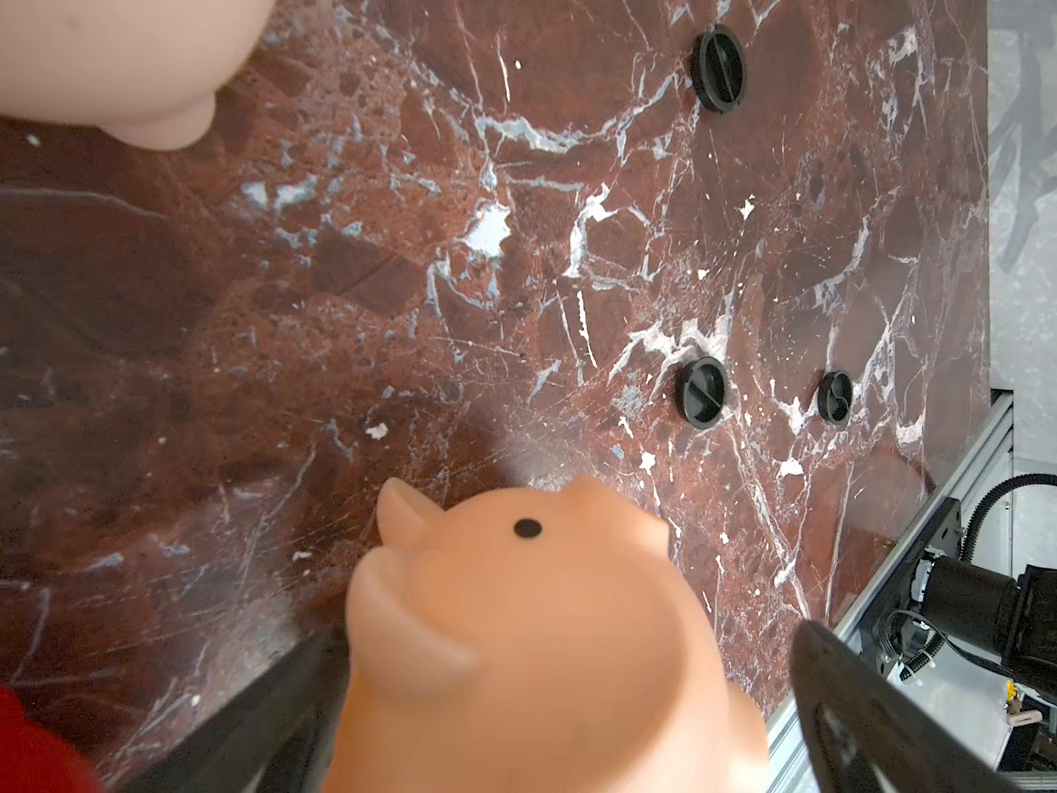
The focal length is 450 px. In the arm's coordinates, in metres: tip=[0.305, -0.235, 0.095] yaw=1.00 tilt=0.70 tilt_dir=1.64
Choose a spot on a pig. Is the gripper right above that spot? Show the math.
Pig: pixel (544, 635)
Going straight down, the gripper lands at: (439, 526)
Gap right in the image: about -0.007 m (measured parallel to the ground, though from here the point appears right of the landing spot)
Gap up in the image: about 0.006 m (measured parallel to the ground, though from here the point appears below the landing spot)
Image right, in the arm's axes = (cos(yaw), sin(yaw)) = (cos(1.00), sin(1.00)) = (0.540, 0.841)
Image up, in the arm's axes = (-sin(yaw), cos(yaw)) = (-0.841, 0.540)
Move = gap right * image right + gap up * image up = -0.007 * (0.540, 0.841) + 0.006 * (-0.841, 0.540) = (-0.009, -0.003) m
Goal = tip + move = (0.305, -0.235) + (-0.009, -0.003) = (0.296, -0.238) m
Distance to move = sqrt((-0.009)^2 + (-0.003)^2) = 0.009 m
Lined up (within 0.02 m)? 0.009 < 0.02, so yes
